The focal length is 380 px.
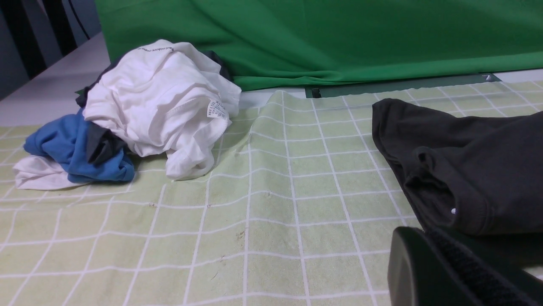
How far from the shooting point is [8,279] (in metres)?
0.32

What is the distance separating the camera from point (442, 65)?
618 millimetres

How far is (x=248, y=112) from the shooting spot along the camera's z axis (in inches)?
22.29

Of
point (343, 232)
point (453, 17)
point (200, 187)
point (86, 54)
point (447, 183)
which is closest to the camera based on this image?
point (447, 183)

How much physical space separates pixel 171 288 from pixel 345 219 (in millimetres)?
163

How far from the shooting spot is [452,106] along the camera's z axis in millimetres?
527

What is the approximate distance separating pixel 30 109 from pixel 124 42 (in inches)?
7.49

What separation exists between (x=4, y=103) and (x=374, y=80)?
0.63 metres

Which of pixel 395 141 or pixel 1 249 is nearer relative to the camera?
pixel 1 249

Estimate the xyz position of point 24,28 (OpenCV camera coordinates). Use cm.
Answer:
(-68.1, -35.6, 105.5)

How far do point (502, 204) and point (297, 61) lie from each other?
41.7 centimetres

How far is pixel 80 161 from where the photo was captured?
1.375ft

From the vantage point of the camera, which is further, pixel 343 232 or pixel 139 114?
pixel 139 114

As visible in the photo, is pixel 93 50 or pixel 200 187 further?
pixel 93 50

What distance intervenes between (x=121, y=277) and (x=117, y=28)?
45.3 centimetres

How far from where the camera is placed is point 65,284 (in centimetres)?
31.2

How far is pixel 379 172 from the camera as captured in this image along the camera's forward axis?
0.41m

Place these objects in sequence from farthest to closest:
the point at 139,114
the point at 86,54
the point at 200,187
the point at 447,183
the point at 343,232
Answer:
the point at 86,54 → the point at 139,114 → the point at 200,187 → the point at 343,232 → the point at 447,183

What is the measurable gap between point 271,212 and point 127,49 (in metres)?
0.44

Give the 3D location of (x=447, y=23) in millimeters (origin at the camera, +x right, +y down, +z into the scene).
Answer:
(269, -207, 593)

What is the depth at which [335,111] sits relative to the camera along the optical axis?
544 mm

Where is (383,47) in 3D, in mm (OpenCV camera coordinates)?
(177, -176, 613)

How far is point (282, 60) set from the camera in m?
0.63
